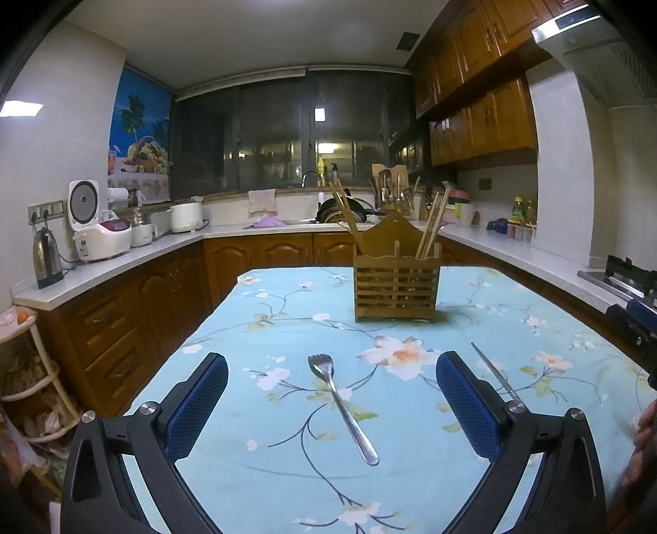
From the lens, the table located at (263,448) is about 18.8 centimeters away.
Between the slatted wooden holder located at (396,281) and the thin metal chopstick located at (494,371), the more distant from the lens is the slatted wooden holder.
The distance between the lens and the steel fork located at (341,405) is 24.7 centimeters.
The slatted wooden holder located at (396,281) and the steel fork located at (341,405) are 22.7 centimeters apart.
